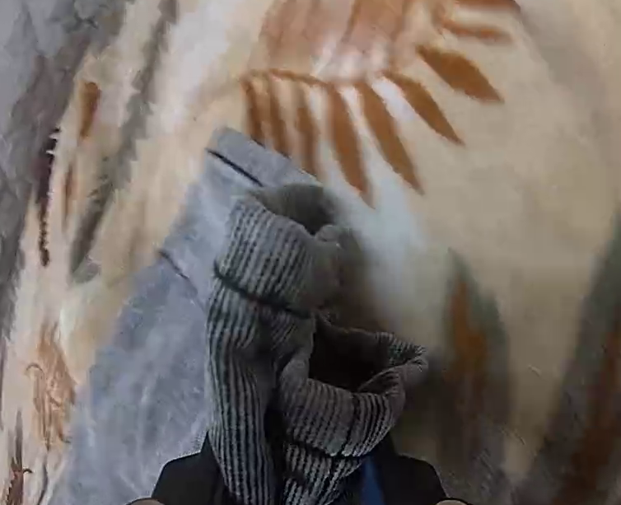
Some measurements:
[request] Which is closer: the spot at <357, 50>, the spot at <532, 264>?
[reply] It's the spot at <532, 264>.
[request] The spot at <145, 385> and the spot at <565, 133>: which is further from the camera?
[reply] The spot at <145, 385>, by depth.
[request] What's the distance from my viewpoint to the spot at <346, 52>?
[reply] It's about 188 mm away.
